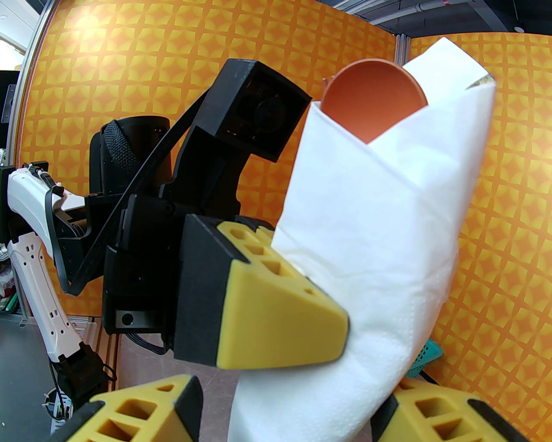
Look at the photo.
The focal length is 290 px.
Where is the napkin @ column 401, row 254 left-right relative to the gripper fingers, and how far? Estimate: 3 centimeters right.
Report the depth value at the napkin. Roughly 7 centimeters from the viewpoint.
